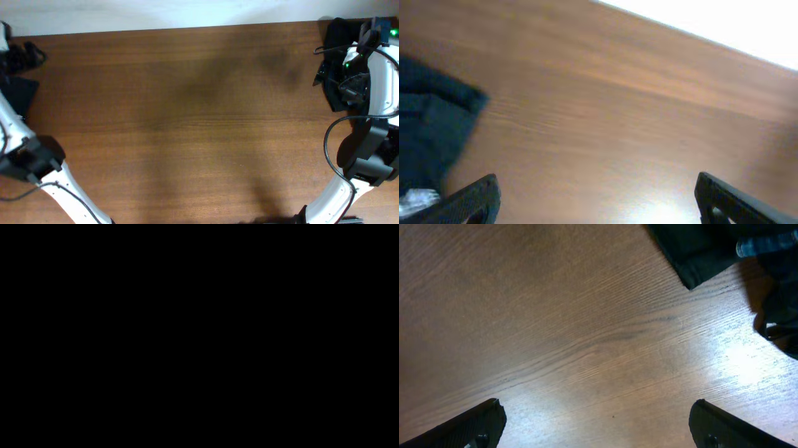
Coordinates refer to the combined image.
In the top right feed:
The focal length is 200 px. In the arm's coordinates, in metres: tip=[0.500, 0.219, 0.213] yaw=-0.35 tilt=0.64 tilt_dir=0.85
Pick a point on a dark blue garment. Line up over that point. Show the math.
Dark blue garment: pixel (433, 127)
Spot straight below the gripper: (558, 152)
Gap right in the picture ≈ -0.161 m
Gap up in the picture ≈ 0.034 m
Picture right, in the arm's axes = (cos(yaw), sin(yaw)) = (cos(-0.35), sin(-0.35)) = (0.939, -0.343)
Picture up, in the arm's axes = (-sin(yaw), cos(yaw)) = (0.343, 0.939)
Move = gap right * picture right + gap up * picture up = -0.161 * (0.939, -0.343) + 0.034 * (0.343, 0.939) = (-0.140, 0.087) m
Goal = tip + move = (0.500, 0.219) + (-0.140, 0.087) = (0.360, 0.306) m
Length of the move = sqrt((-0.140)^2 + 0.087^2) = 0.165 m
Already lined up (within 0.02 m)? 0.165 >= 0.02, so no
